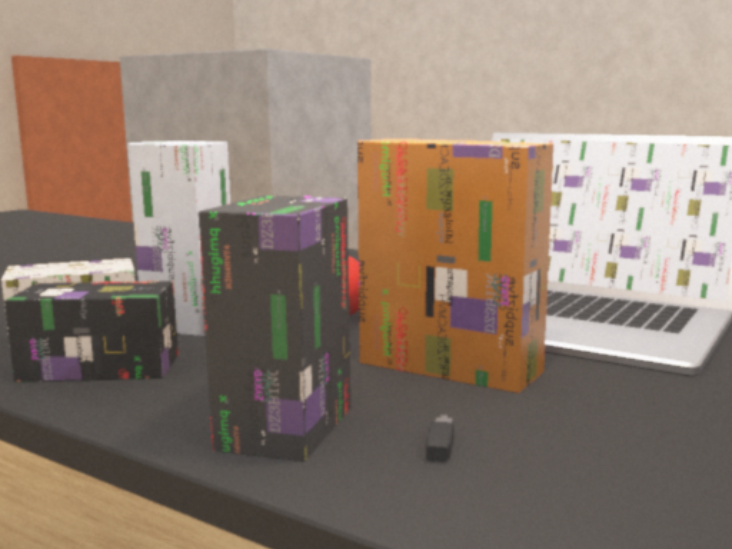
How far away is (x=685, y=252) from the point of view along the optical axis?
868 mm

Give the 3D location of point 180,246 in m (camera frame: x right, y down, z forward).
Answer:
(-0.188, -0.028, 0.788)

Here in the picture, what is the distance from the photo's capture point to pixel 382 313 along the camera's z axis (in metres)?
0.684

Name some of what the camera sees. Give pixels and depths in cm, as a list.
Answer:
- box [173,216]: 78.4 cm
- laptop [645,245]: 89.4 cm

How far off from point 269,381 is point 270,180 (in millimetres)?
1680

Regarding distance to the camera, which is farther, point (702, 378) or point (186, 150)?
point (186, 150)

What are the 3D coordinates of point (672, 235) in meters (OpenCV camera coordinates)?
(0.363, -0.047, 0.880)

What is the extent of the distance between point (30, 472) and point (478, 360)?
1633 millimetres

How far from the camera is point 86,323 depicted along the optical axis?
0.663 metres

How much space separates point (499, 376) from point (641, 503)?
0.201 meters

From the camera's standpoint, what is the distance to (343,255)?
0.563m

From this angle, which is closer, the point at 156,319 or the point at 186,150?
the point at 156,319

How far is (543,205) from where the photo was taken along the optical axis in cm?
62.7

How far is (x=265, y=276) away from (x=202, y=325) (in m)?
0.329

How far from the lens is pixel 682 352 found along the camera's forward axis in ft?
2.251

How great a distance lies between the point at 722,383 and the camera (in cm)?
63.8

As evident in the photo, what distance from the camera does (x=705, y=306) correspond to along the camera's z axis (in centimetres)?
84.5
